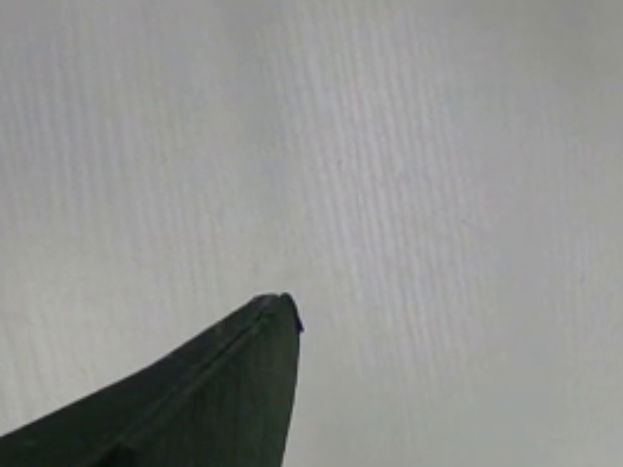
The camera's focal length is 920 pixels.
The distance between the lens and pixel x=128, y=222 is 31.8 centimetres.
Measured from the camera, pixel x=586, y=161 is 37.4 centimetres away.
Relative to the camera, pixel x=447, y=397 sits at a depth of 37.2 centimetres.
Relative to the camera, pixel x=411, y=199 sits at a depth of 35.0 centimetres.
Pixel x=458, y=175 lies at roughly 35.5 centimetres from the camera.
The z-distance from the camera to pixel x=322, y=83 is 33.0 centimetres.
The z-distance from the camera to pixel x=539, y=34 is 35.5 centimetres.
The segment joining pixel x=411, y=199 and pixel x=322, y=83 has a length of 5.6 centimetres.
